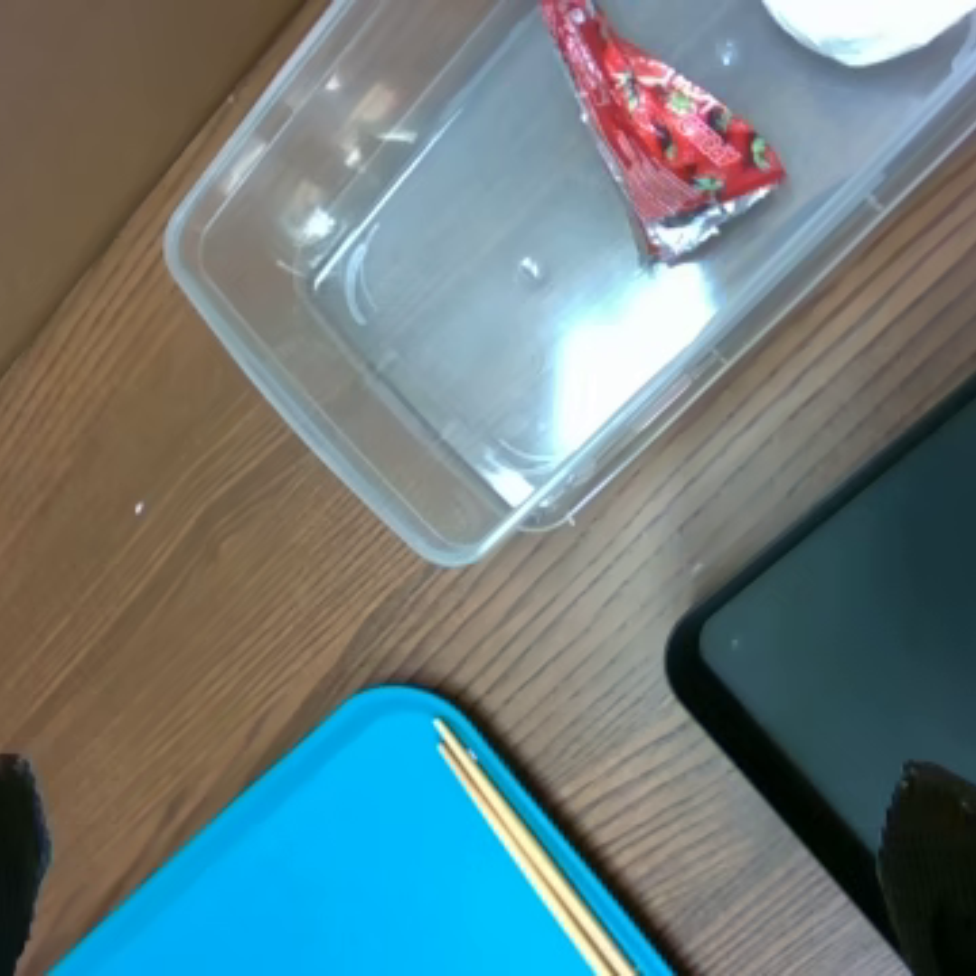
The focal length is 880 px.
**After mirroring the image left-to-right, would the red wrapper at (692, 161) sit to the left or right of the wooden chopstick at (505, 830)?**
left

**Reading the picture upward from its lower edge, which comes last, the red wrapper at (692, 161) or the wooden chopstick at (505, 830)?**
the red wrapper

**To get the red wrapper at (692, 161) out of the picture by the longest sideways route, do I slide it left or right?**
left

